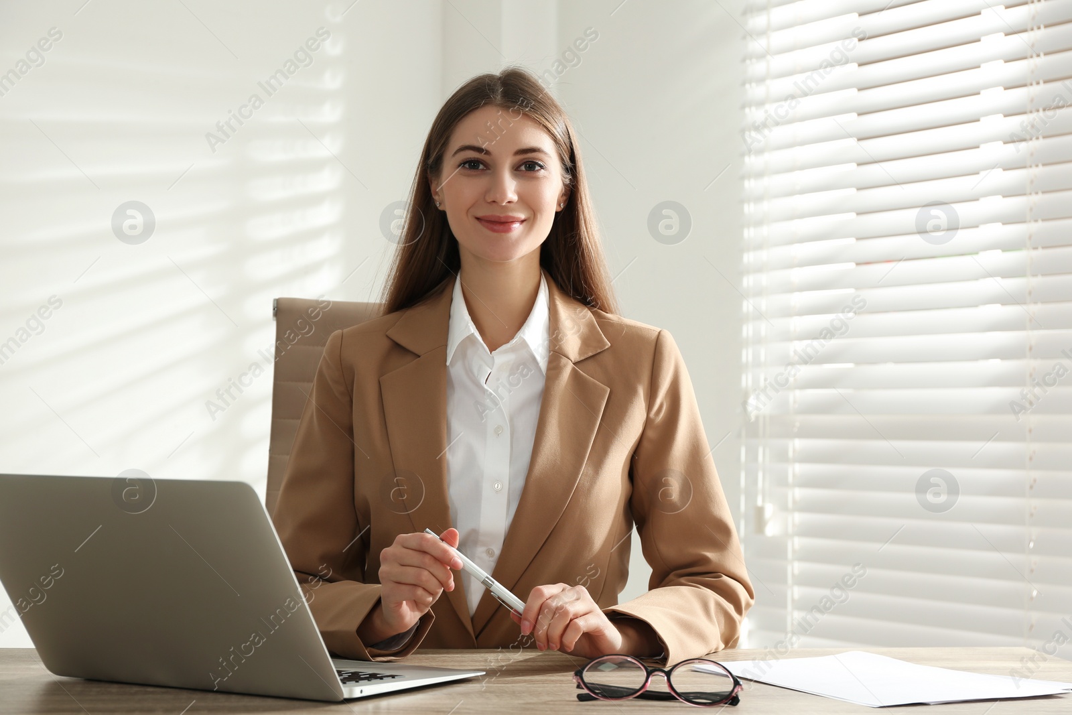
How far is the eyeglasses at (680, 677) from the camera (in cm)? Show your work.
Edge pixels: (574, 676), (741, 685)
Real size: about 18.1 cm
Size in pixels = sqrt((741 - 574)^2 + (685 - 676)^2) = 167 px
Focal length: about 840 px
Distance = focal length * real size / size in pixels = 840 * 18.1 / 167 = 91.0 cm
